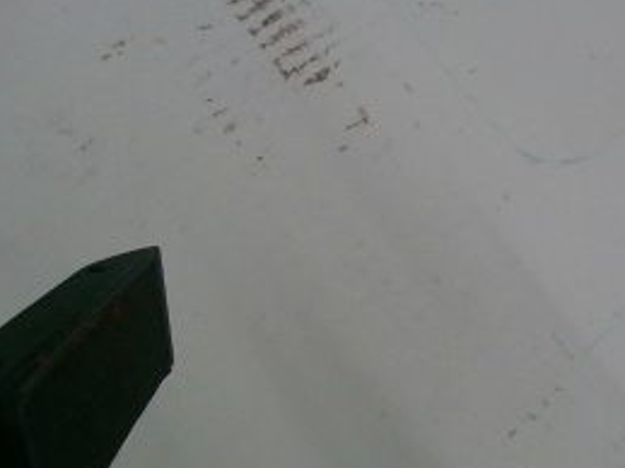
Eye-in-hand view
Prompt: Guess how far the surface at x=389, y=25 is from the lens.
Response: 29.1 cm.

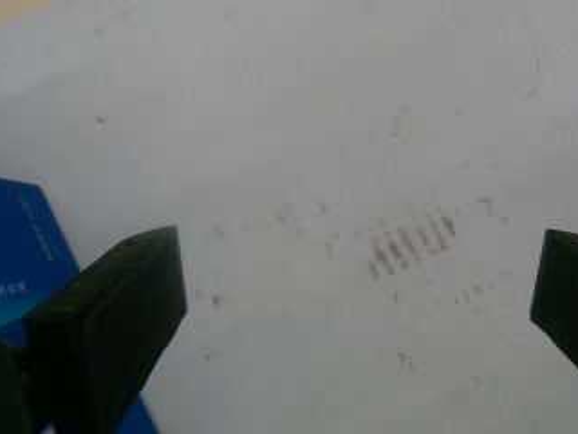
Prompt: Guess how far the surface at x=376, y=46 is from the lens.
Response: 29.0 cm.

